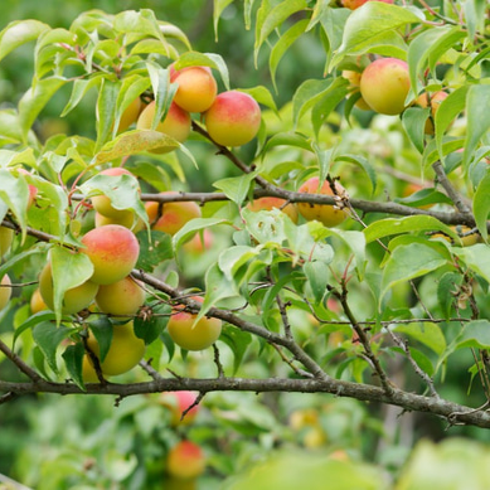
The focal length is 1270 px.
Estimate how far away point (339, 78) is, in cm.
100.6
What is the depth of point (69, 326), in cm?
96.8
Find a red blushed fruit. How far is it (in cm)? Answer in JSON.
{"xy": [111, 252], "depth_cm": 87.4}
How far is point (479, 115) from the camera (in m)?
0.776
